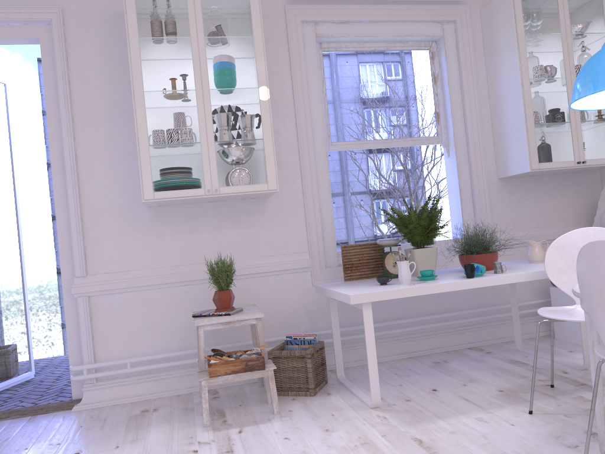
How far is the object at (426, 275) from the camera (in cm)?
303.5
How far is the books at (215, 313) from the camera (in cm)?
309.7
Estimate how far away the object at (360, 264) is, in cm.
346.9
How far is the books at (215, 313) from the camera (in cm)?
309.7
